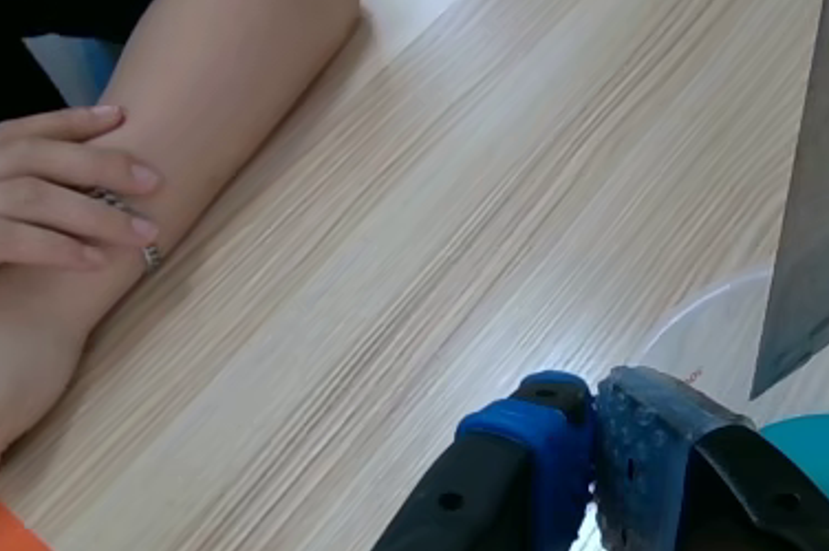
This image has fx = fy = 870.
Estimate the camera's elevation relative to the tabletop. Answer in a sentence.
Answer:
The camera is 234 mm above the tabletop.
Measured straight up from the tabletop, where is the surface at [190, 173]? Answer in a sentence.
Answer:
The surface at [190, 173] is 26 mm above the tabletop.
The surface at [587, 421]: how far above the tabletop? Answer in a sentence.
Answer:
The surface at [587, 421] is 145 mm above the tabletop.
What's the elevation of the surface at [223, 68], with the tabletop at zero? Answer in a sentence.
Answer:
The surface at [223, 68] is 46 mm above the tabletop.
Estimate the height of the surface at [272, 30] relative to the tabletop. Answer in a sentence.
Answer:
Measured up from the tabletop, the surface at [272, 30] is at 42 mm.
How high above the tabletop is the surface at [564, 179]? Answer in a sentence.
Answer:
Measured up from the tabletop, the surface at [564, 179] is at 0 mm.
